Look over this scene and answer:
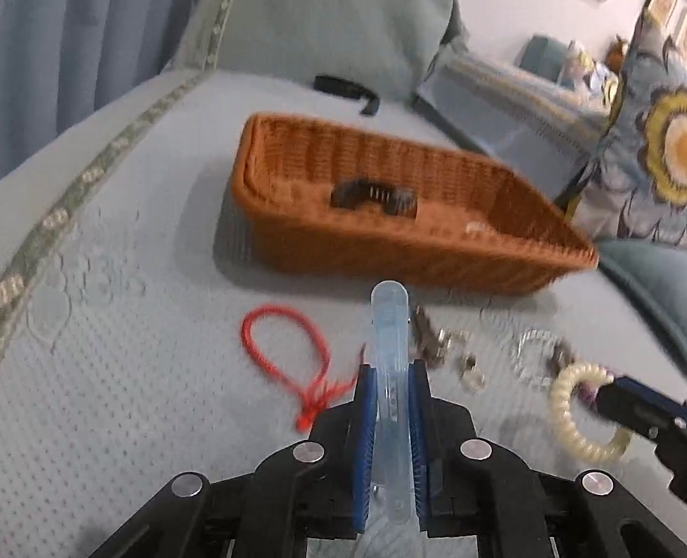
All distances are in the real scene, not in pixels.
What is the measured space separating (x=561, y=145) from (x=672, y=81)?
24.0 cm

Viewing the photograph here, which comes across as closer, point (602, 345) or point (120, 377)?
point (120, 377)

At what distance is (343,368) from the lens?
0.688 ft

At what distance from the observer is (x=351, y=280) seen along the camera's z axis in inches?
10.83

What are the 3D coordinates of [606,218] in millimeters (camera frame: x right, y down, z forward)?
(367, -87, 459)

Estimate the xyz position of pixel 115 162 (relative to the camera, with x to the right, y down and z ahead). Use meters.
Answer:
(-0.238, -0.116, 0.342)

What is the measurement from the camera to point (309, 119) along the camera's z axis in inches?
13.87

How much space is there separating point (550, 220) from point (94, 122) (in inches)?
23.43

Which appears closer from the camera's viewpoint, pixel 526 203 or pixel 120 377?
pixel 120 377

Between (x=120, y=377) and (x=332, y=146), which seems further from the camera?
(x=332, y=146)

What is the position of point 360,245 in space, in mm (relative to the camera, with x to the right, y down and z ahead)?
(10, -20, 237)

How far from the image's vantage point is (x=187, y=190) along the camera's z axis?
32.3 centimetres

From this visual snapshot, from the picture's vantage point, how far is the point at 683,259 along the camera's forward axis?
1.341 ft

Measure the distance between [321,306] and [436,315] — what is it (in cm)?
8.1

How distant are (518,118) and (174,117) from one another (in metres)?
0.634

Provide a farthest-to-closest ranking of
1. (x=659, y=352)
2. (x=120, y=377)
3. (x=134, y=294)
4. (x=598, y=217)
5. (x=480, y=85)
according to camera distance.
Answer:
(x=480, y=85), (x=598, y=217), (x=659, y=352), (x=134, y=294), (x=120, y=377)

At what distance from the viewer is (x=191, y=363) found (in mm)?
187

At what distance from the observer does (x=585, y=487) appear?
56 mm

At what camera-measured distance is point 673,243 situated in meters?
0.454

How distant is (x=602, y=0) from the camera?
1081 mm

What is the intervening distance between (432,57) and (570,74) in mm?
508

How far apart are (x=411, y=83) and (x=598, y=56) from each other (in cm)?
99.7

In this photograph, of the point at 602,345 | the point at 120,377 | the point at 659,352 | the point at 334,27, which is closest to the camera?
the point at 120,377
